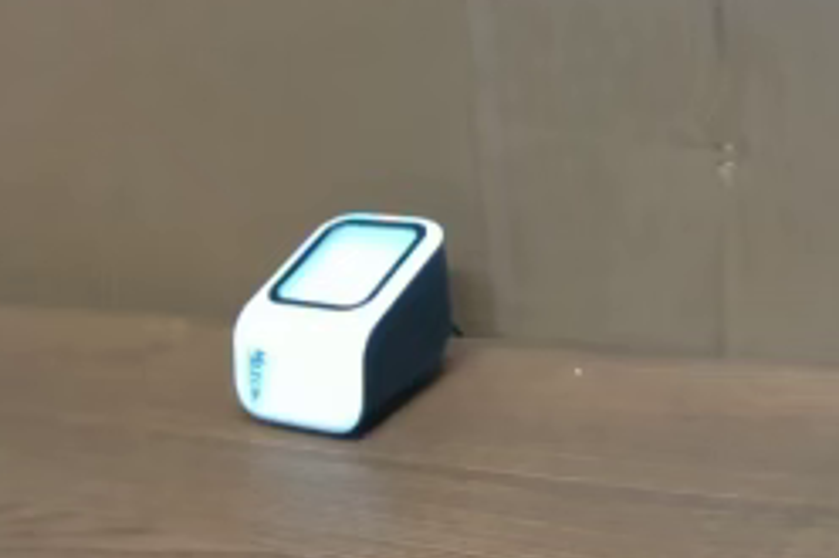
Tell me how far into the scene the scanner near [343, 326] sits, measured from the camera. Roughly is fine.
0.58 metres.

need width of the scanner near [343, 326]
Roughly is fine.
0.12 metres.

